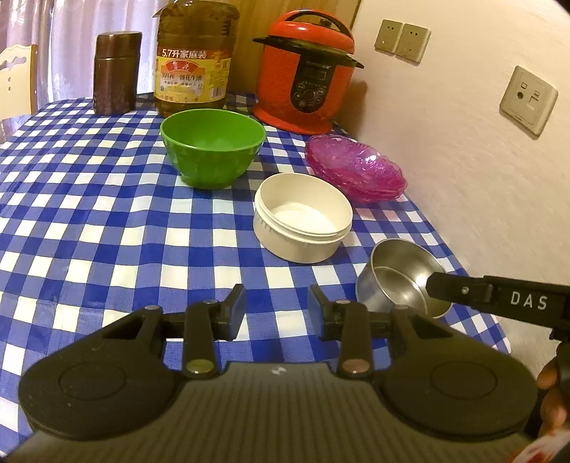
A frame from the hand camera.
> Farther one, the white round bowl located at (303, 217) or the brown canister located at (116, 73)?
The brown canister.
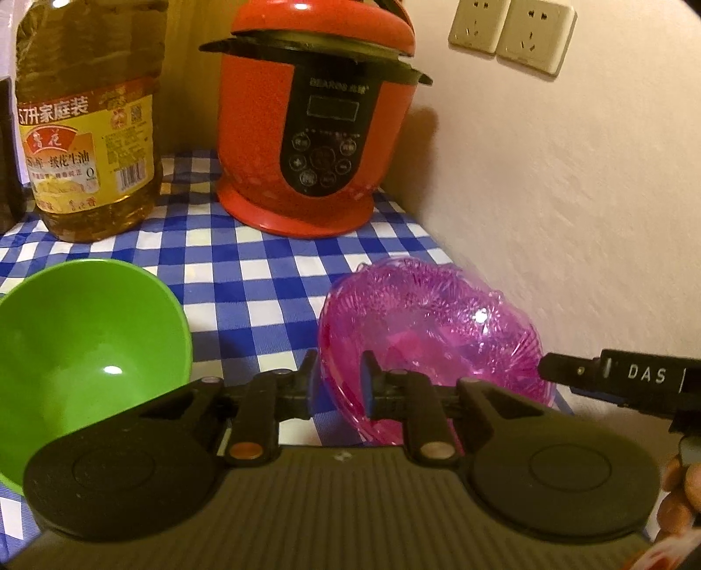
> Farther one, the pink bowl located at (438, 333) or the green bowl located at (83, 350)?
The pink bowl.
